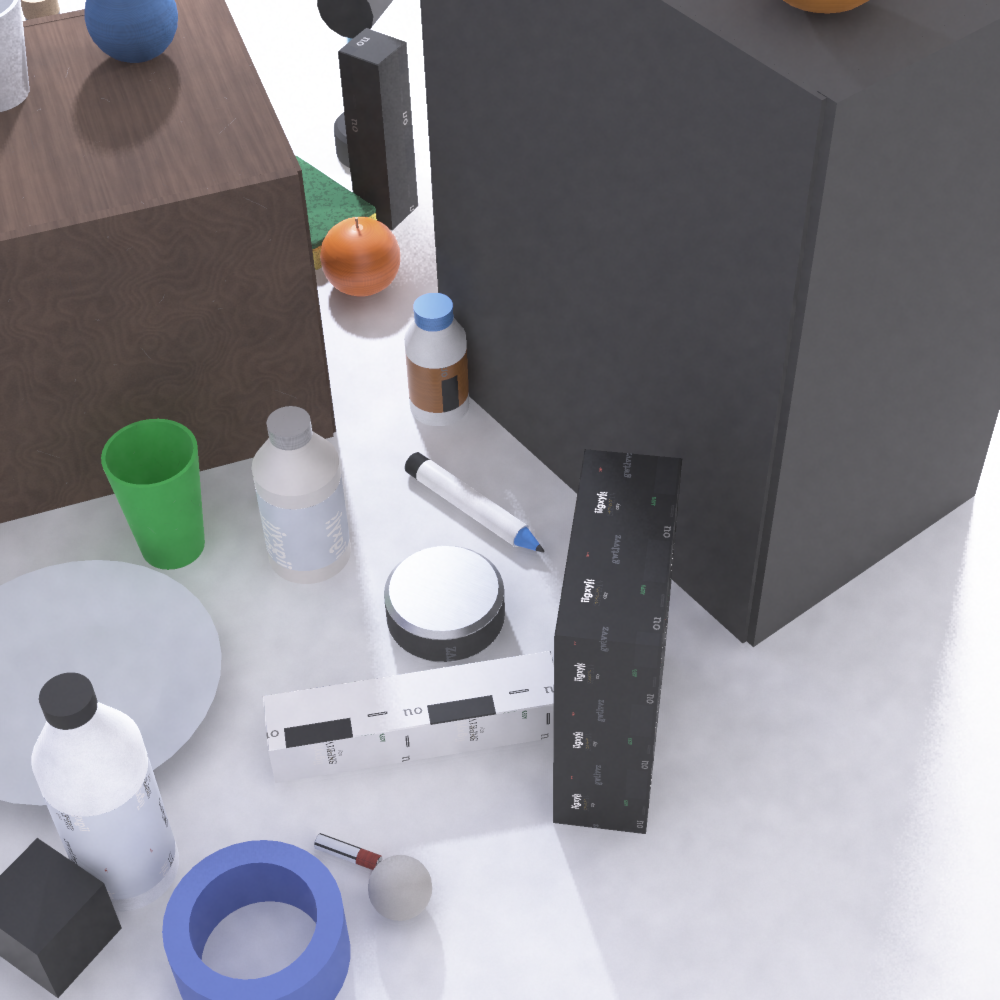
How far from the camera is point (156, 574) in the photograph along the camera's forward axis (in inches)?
46.93

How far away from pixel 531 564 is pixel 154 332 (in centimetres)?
32.0

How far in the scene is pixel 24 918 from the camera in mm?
975

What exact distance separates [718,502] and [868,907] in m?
0.28

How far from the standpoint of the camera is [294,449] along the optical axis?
1.13m

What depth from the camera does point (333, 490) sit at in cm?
116.3

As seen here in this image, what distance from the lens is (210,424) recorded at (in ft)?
4.14

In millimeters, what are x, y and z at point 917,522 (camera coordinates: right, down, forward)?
(308, 17, 1221)

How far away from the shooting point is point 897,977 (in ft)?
3.28

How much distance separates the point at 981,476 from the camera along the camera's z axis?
127.3 cm

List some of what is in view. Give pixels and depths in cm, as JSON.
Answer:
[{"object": "cup", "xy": [164, 504], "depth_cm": 116.4}, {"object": "bottle", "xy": [301, 500], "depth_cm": 114.8}]

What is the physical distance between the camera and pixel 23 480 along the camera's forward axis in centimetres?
123.8

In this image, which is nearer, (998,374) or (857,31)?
(857,31)

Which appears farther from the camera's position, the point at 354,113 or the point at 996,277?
the point at 354,113

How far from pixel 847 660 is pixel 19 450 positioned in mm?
618

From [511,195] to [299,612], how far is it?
33.4 centimetres

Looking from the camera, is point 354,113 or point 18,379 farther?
point 354,113

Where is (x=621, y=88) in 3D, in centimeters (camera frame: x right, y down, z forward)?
(7.1, -24.1, 97.0)
